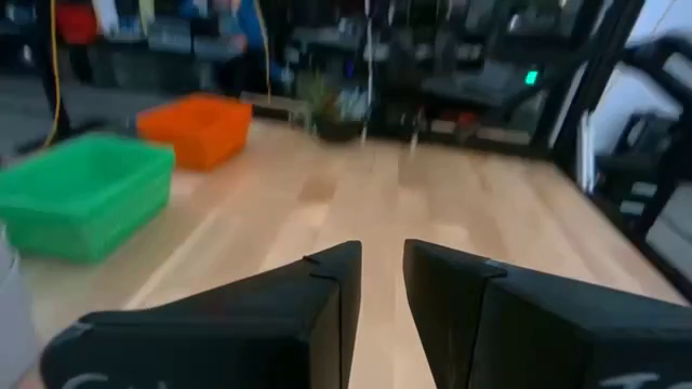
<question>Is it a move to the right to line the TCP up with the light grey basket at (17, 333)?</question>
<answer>no</answer>
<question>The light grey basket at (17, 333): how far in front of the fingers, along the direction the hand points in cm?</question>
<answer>9.3</answer>
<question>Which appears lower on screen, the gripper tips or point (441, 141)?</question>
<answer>the gripper tips</answer>
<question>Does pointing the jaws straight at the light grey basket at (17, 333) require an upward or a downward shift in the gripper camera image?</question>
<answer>down</answer>
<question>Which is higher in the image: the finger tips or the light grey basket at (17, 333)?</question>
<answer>the finger tips</answer>
